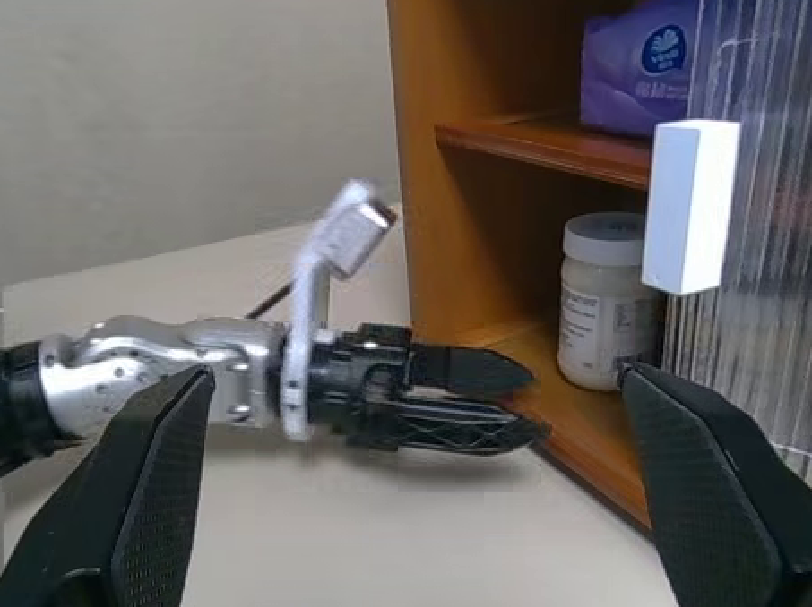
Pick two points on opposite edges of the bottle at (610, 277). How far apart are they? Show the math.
True span ≈ 9.4 cm
Edges: (605, 390), (613, 214)
Span in the image = √((613 − 605)² + (390 − 214)²) = 176 px
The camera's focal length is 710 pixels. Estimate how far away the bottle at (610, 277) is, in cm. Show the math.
Distance = focal length × true span / span in the image = 710 × 9.4 / 176 = 37.9 cm
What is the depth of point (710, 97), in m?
0.227
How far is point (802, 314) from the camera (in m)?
0.221
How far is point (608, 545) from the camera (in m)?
0.322
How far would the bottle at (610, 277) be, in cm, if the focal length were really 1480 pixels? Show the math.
Distance = focal length × true span / span in the image = 1480 × 9.4 / 176 = 79.0 cm
